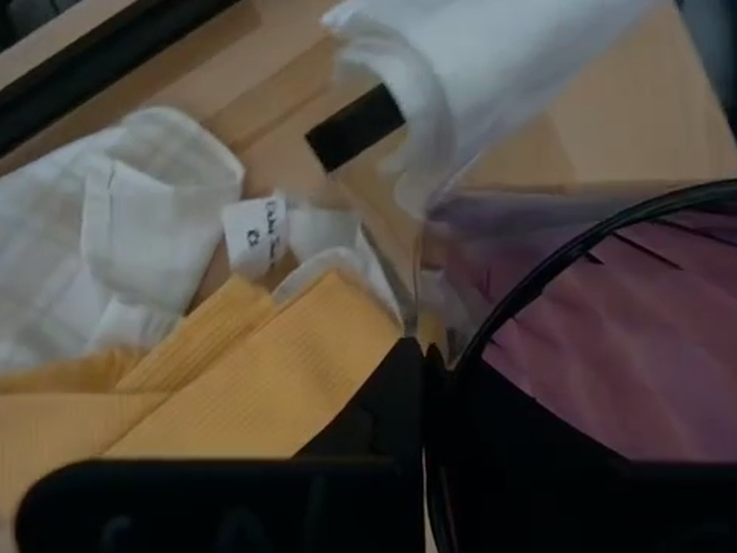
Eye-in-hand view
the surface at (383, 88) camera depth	11.5 centimetres
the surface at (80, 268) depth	28.2 centimetres
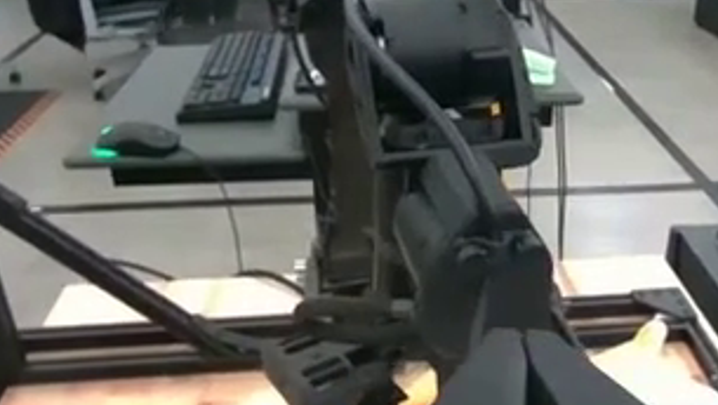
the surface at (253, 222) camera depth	297.5 centimetres
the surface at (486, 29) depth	35.1 centimetres
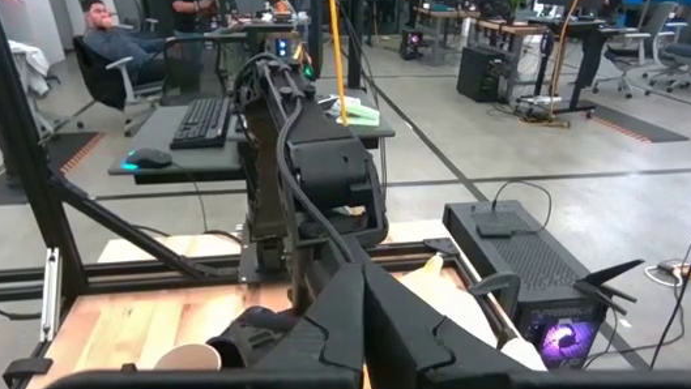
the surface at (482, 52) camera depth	528.1 centimetres
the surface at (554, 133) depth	431.3 centimetres
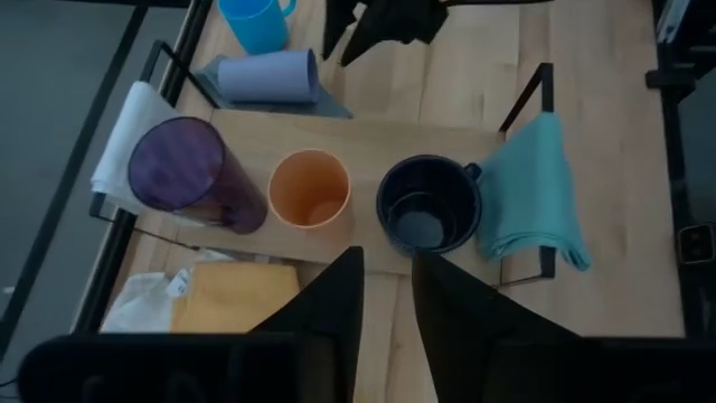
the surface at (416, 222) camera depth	43.9 centimetres
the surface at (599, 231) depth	46.2 centimetres
